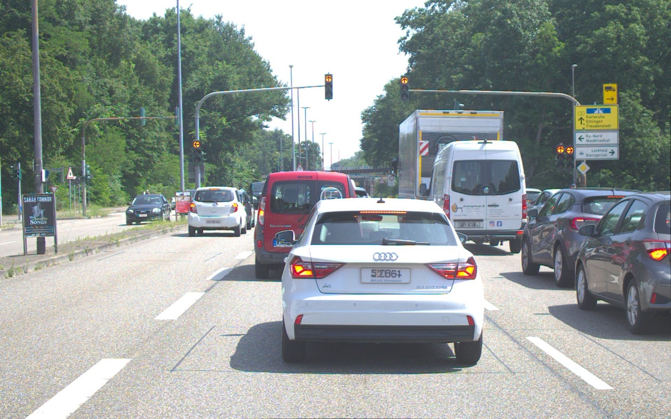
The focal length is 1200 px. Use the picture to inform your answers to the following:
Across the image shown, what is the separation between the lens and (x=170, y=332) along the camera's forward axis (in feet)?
40.6

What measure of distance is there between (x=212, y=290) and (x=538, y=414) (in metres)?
9.72

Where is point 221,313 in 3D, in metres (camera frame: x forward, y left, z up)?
(14.32, 1.34, -1.28)

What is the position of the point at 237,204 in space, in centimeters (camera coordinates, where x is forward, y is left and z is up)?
(3647, 291, 2)

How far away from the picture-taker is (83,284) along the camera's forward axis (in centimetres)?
1821

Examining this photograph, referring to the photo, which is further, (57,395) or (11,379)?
(11,379)

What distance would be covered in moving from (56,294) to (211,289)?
2204mm

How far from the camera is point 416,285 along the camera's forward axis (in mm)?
9690

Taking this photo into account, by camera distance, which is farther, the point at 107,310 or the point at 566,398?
the point at 107,310

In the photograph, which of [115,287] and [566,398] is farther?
[115,287]

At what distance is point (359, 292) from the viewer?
9671 mm

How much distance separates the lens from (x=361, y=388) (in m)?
9.08

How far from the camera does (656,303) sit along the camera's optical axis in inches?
475

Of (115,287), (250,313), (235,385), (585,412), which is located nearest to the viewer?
(585,412)

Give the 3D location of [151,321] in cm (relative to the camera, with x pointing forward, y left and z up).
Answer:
(1349, 205, -130)

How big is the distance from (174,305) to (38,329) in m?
2.84

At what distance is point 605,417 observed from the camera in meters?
8.02

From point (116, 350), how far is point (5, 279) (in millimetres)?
8154

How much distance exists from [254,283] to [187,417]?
429 inches

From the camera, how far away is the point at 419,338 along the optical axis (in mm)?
9666

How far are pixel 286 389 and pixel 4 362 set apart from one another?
2709 mm

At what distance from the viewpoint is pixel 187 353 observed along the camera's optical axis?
10956 mm

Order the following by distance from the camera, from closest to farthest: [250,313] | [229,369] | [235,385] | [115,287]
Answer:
[235,385] → [229,369] → [250,313] → [115,287]
